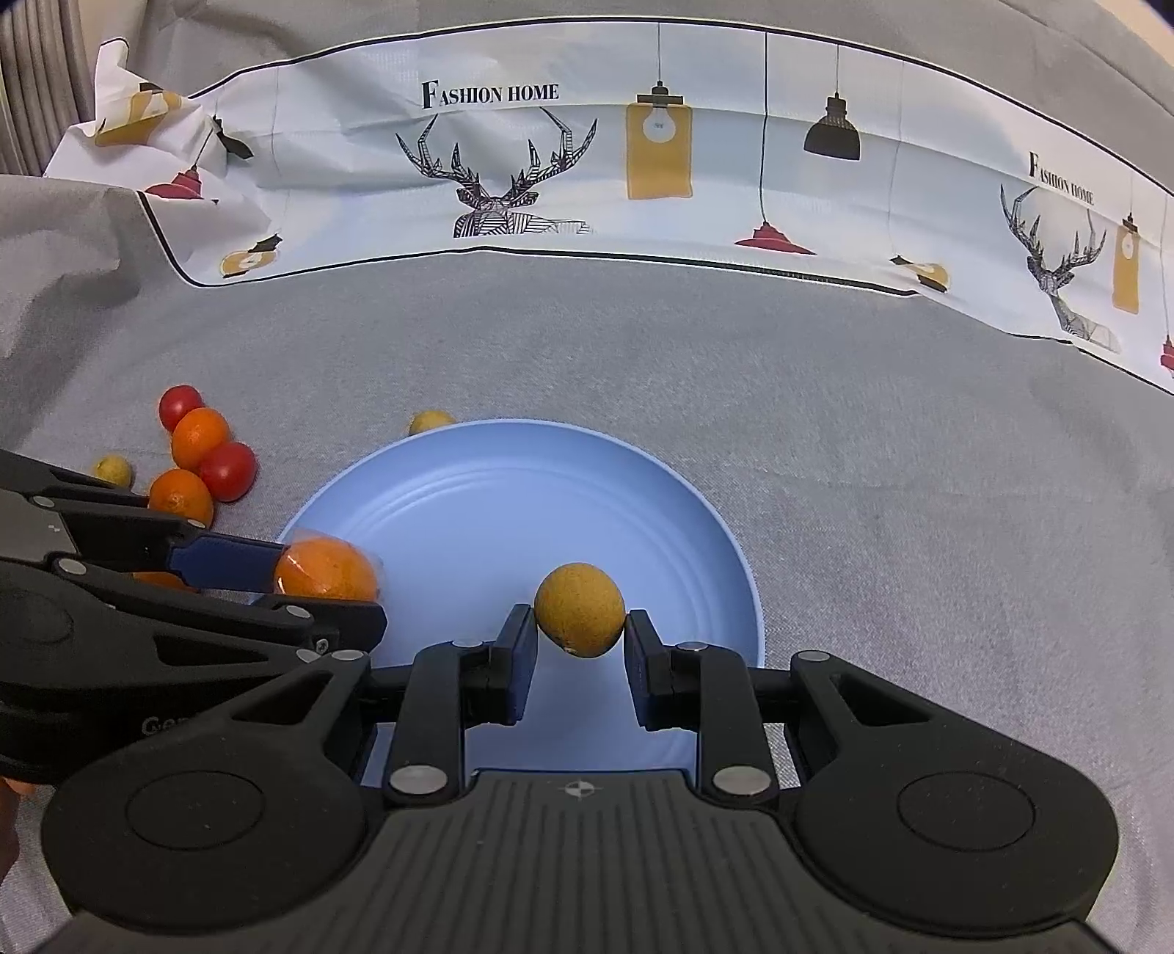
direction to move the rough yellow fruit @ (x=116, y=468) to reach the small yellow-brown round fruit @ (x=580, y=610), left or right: right
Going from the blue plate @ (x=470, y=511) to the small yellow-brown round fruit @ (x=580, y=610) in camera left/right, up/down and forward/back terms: 5.1 cm to the right, 2.1 cm down and 10.9 cm back.
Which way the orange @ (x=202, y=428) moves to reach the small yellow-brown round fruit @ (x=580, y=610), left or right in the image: right.
